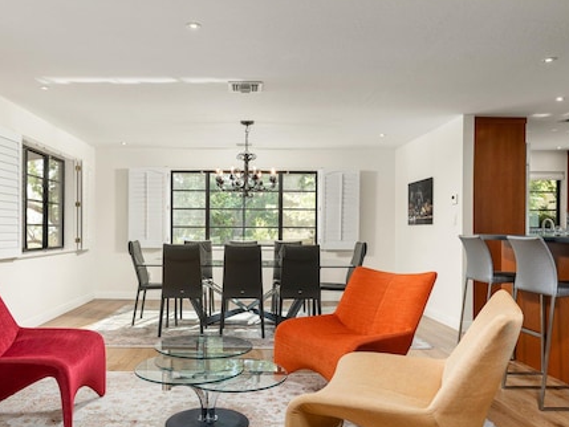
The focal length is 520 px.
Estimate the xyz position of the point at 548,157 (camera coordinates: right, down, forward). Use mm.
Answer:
(4133, -882, 8517)

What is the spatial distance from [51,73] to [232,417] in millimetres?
3039

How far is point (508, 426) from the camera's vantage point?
2976 millimetres

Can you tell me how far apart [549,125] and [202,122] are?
163 inches

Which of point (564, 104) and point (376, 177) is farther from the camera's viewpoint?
point (376, 177)

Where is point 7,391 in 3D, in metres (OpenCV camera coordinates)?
(-1.41, 0.91, 2.52)

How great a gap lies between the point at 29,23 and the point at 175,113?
2.47 m

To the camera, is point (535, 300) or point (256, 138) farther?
point (256, 138)

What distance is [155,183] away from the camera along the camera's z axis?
7769 mm

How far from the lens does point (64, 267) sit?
21.1 feet

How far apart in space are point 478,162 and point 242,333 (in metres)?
3.15

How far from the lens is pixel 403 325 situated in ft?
10.6

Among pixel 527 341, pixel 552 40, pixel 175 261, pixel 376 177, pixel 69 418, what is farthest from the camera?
pixel 376 177

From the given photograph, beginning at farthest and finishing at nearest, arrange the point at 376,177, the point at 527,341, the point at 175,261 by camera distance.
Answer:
the point at 376,177 > the point at 175,261 > the point at 527,341

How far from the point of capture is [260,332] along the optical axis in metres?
5.43

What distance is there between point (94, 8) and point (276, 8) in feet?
3.40

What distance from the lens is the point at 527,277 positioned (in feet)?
11.9

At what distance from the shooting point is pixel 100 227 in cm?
782

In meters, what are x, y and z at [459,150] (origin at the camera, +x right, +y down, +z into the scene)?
(1.91, -0.69, 5.86)

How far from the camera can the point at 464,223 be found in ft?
18.9

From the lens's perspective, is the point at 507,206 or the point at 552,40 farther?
the point at 507,206

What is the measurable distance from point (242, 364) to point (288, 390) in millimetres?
768

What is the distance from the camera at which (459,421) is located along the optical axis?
1920 mm
